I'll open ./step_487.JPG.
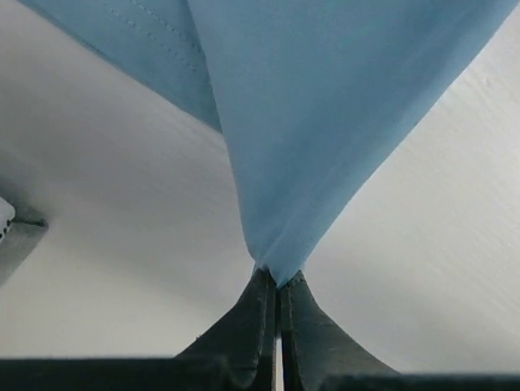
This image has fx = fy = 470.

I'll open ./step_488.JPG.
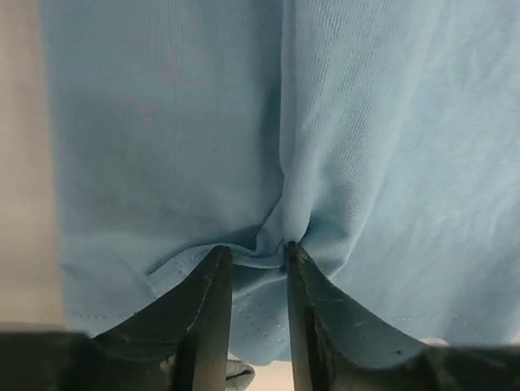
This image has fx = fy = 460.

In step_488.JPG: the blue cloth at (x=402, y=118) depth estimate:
130 millimeters
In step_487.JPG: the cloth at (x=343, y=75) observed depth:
157 millimeters
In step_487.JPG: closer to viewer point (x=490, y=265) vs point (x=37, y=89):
point (x=37, y=89)
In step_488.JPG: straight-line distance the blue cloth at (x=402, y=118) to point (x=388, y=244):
58 millimeters
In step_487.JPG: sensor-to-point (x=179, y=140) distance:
178 millimeters
